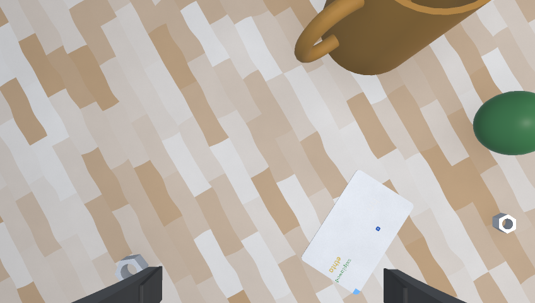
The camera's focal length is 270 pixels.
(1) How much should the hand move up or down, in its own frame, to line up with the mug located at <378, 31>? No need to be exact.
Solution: up by 13 centimetres
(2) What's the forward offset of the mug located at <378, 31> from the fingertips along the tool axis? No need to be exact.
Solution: about 3 centimetres
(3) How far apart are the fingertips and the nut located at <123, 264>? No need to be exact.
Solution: about 15 centimetres
